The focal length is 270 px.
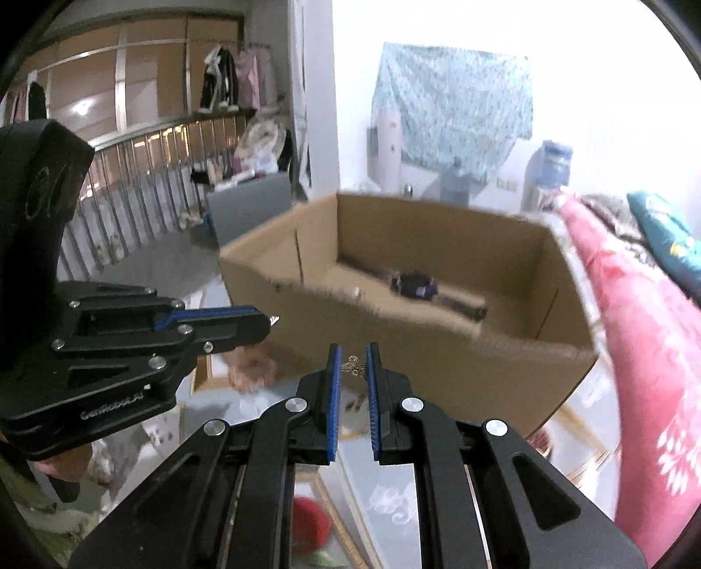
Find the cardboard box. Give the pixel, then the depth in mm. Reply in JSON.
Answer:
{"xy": [438, 350], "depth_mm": 153}

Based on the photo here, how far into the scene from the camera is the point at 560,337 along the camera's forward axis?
16.4 cm

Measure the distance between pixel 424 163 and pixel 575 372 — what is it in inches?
90.99

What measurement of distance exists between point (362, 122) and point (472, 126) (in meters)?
0.910

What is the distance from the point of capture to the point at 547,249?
24.9 cm

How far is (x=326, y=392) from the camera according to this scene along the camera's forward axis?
90 millimetres

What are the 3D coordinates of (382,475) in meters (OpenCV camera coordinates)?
(0.018, 0.140, 0.164)

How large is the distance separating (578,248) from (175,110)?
3126 mm

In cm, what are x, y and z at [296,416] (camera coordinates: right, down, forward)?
(-1.9, 4.0, 7.5)

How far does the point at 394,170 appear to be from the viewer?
209.5 cm

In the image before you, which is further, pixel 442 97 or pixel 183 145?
pixel 183 145

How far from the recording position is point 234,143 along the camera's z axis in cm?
238.5

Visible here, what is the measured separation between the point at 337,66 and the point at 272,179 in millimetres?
993

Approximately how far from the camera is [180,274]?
4.572 feet

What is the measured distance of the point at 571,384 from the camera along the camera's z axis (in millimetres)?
118

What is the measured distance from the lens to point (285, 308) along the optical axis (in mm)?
202

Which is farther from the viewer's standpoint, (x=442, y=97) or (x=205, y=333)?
(x=442, y=97)

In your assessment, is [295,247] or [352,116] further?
[352,116]
